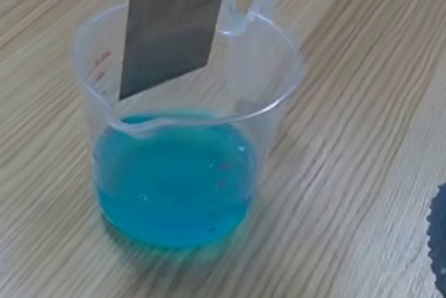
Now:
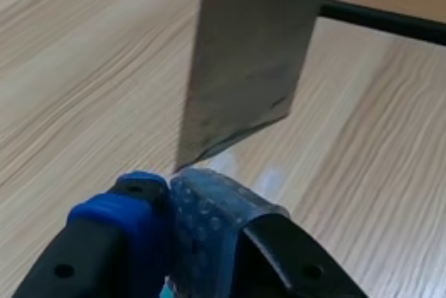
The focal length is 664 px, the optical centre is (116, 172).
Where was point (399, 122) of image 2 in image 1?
out of view
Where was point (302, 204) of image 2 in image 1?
[299, 54]
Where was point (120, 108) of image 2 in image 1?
out of view
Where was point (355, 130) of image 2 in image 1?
out of view
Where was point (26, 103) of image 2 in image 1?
out of view
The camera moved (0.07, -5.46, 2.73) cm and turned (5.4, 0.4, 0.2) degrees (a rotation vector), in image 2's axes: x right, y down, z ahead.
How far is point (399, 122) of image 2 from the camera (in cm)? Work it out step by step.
Same point in image 1: out of view, so can't triangulate
Depth by eye ≈ 47.0 cm
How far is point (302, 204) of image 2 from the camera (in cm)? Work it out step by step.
Same point in image 1: (299, 54)
Lens distortion: small
Corrected for the turn = (299, 54) rotated by (-5.4, -0.4, -0.2) degrees = (292, 117)
Parallax in y = 117 − 204 = -87 px
Pixels from centre = 117 − 172 = -55 px
Depth = (focal length × move down − pixels from centre × move ahead) ÷ parallax = (664 × (-5.46) − (-55) × 2.73) ÷ (-87) = (-3625.44 − (-150.15)) ÷ (-87) = -3475.29 ÷ (-87) = 39.9 cm
